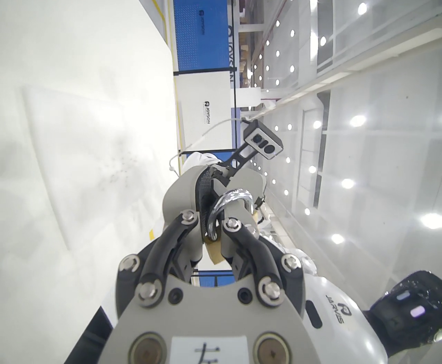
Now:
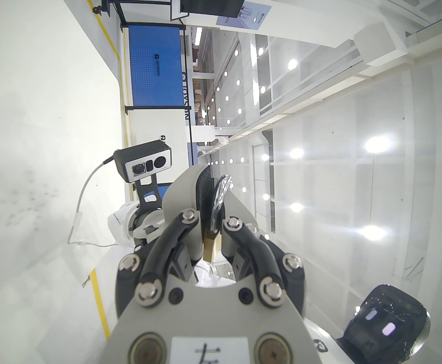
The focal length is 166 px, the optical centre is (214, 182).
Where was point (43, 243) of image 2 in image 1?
[130, 196]
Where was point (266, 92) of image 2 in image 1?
[327, 43]
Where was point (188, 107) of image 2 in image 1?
[234, 68]
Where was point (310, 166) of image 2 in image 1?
[373, 137]
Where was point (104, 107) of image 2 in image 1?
[162, 80]
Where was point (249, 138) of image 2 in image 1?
[300, 101]
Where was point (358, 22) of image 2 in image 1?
out of view
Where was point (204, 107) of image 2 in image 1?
[250, 66]
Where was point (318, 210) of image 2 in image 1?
[374, 189]
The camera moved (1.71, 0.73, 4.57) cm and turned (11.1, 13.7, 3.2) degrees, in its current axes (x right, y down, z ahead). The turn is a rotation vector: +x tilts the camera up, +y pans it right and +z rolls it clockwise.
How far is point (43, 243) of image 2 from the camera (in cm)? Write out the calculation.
Same point in image 1: (130, 196)
Lens distortion: too large to triangulate
Depth ≈ 24.5 cm
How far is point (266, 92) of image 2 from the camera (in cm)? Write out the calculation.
Same point in image 1: (327, 43)
Lens distortion: too large to triangulate
Depth ≈ 730.9 cm
